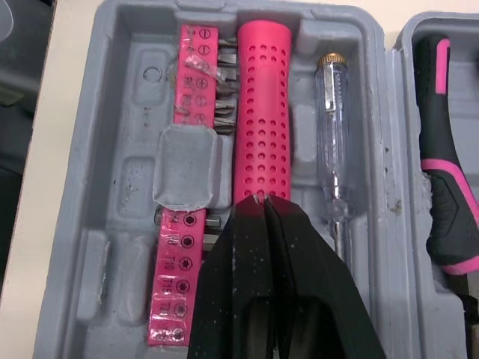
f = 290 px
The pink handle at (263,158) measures 2.0 cm across.
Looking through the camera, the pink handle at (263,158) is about 11.0 cm away.
